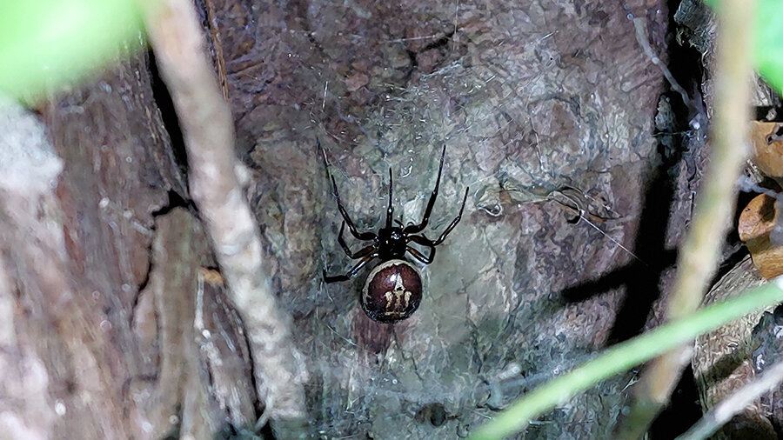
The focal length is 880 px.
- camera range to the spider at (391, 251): 137 millimeters
